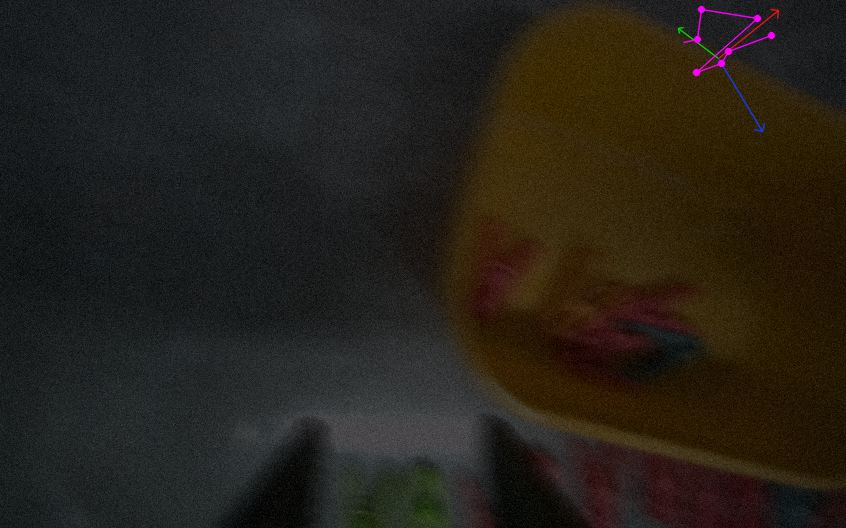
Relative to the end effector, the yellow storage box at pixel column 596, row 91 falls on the right.
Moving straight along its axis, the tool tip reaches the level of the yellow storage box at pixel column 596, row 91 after 112 mm.
